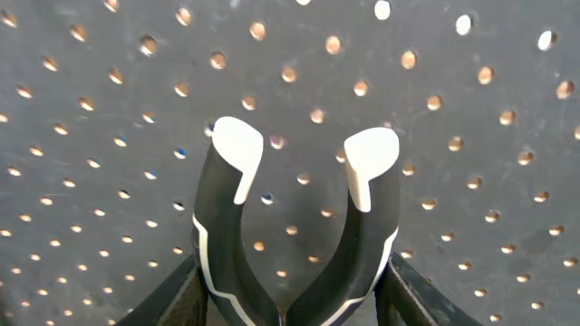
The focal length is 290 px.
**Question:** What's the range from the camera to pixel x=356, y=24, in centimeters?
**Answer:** 9.8

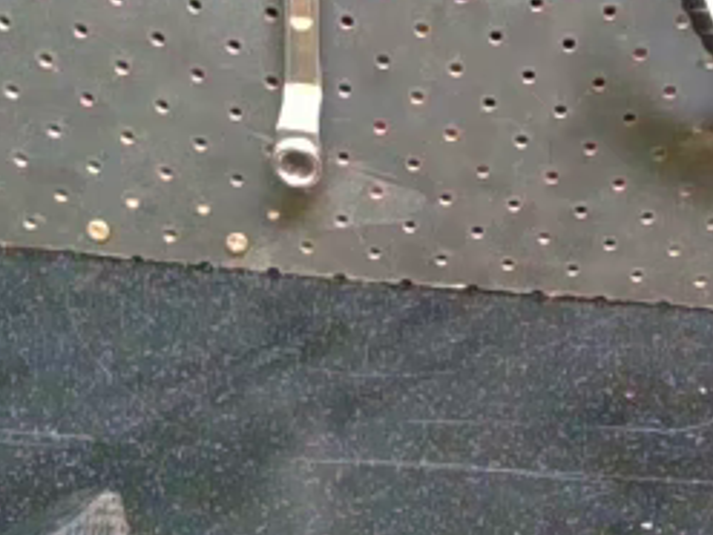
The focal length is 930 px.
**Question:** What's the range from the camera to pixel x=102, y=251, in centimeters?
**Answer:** 39.0

